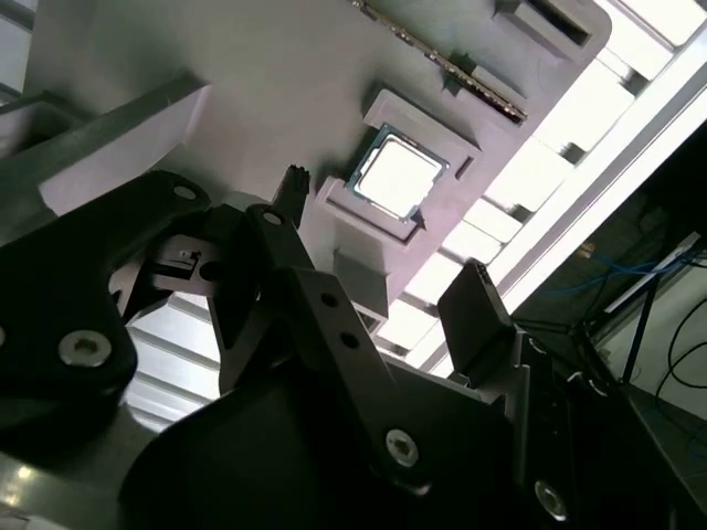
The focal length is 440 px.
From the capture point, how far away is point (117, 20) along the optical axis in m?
0.187

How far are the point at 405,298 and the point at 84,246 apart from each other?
213mm

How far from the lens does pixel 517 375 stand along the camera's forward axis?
0.330ft

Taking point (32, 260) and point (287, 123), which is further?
point (287, 123)

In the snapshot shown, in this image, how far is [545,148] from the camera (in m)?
0.219

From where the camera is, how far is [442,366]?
298 mm

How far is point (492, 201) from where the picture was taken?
0.773 ft

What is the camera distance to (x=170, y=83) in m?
0.184

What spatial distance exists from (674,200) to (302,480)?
4.124 feet

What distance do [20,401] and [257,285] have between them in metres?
0.052

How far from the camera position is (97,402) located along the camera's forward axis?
5.9 cm

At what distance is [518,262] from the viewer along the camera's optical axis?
0.837ft

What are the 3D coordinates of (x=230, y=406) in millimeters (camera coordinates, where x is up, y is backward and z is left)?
(-22, -67, 19)

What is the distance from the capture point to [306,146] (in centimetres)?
21.4

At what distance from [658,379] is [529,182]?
142.3 cm

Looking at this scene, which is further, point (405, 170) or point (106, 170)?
point (405, 170)

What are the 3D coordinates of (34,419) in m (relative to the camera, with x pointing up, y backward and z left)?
(-0.020, -0.055, 0.040)

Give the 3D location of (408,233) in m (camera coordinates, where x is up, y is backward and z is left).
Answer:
(0.015, -0.228, -0.029)

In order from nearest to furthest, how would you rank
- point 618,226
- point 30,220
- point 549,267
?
1. point 30,220
2. point 549,267
3. point 618,226

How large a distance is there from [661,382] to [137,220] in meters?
1.617

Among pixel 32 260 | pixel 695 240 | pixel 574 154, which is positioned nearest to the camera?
pixel 32 260

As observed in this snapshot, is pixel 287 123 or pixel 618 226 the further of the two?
pixel 618 226

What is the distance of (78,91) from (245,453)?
21.2 centimetres
